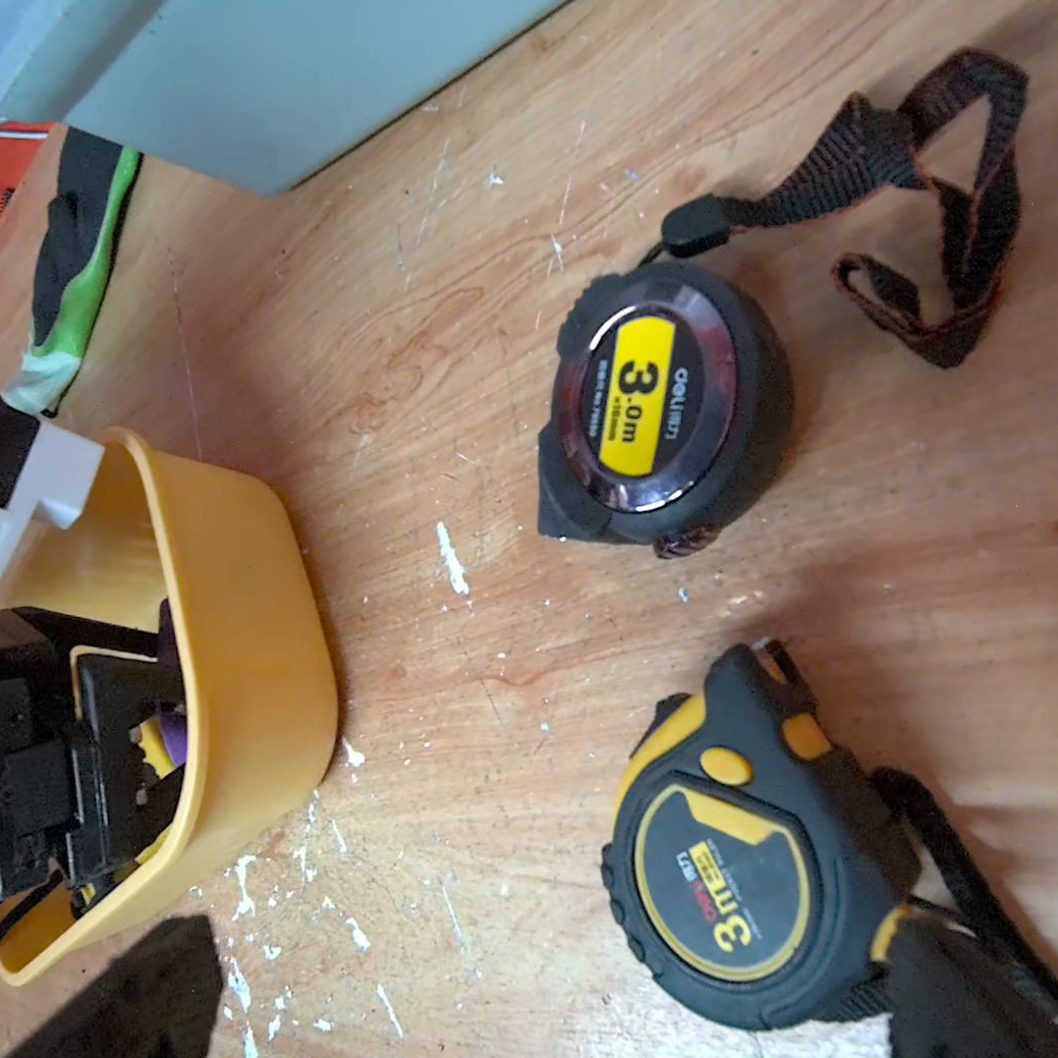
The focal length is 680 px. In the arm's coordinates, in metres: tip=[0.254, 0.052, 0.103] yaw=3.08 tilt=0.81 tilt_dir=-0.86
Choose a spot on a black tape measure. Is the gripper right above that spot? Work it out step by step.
Black tape measure: pixel (762, 864)
Where the gripper would land: (732, 856)
Error right in the picture ~ 0.006 m
Error up in the picture ~ -0.001 m
Picture right, in the arm's axes = (cos(yaw), sin(yaw)) = (cos(3.08), sin(3.08)) = (-0.998, 0.062)
Picture up, in the arm's axes = (-sin(yaw), cos(yaw)) = (-0.062, -0.998)
Move = error right * picture right + error up * picture up = 0.006 * (-0.998, 0.062) + (-0.001) * (-0.062, -0.998) = (-0.006, 0.001) m
New position = tip + move = (0.254, 0.052) + (-0.006, 0.001) = (0.248, 0.053) m
Distance to move = sqrt((-0.006)**2 + 0.001**2) = 0.006 m
Lined up (within 0.02 m)? 0.006 < 0.02, so yes
